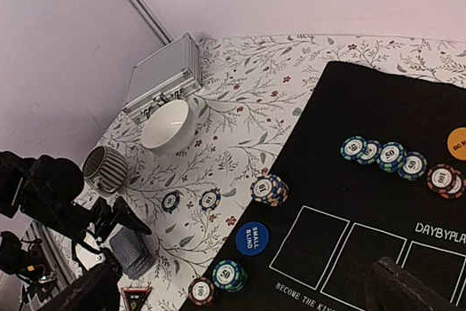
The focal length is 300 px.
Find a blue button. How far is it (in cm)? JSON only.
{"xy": [251, 240], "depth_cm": 39.4}
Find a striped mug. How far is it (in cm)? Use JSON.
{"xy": [106, 168], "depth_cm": 58.2}
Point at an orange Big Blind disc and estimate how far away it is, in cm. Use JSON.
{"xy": [464, 142], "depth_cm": 31.9}
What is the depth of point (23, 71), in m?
0.68
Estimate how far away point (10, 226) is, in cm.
70.2
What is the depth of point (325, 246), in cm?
34.4
